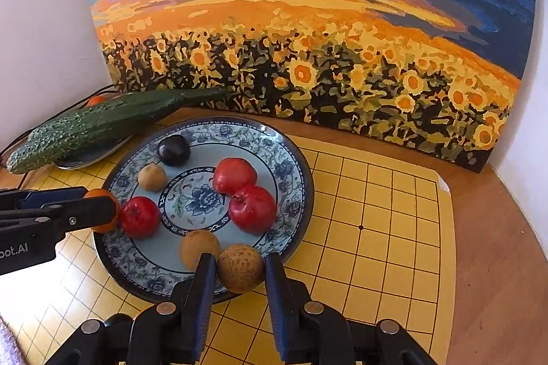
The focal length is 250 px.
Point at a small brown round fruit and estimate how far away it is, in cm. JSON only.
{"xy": [240, 261], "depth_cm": 11.3}
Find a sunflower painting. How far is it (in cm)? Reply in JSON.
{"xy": [387, 31], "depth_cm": 14.4}
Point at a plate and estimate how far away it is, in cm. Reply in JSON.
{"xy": [146, 267], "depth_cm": 16.2}
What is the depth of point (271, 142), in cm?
21.1
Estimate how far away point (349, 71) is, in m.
0.188
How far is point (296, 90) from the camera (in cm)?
22.5
